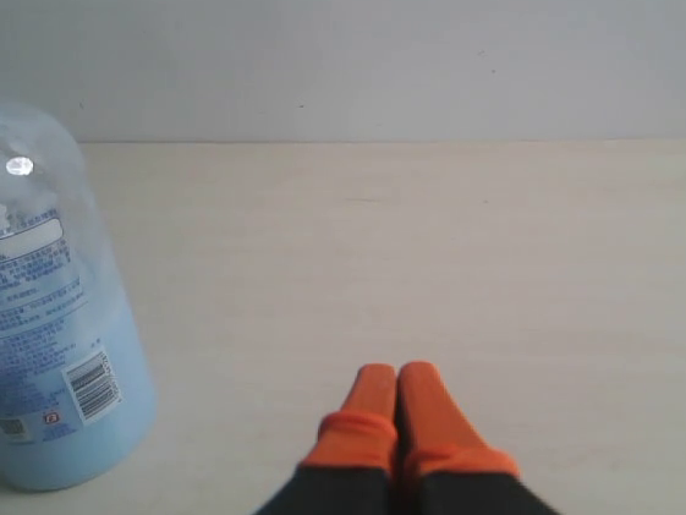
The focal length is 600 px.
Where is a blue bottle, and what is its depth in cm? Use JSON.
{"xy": [55, 327], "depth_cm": 26.6}
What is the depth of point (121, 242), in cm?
51.6
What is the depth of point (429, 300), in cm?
44.1
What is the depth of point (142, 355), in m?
0.328
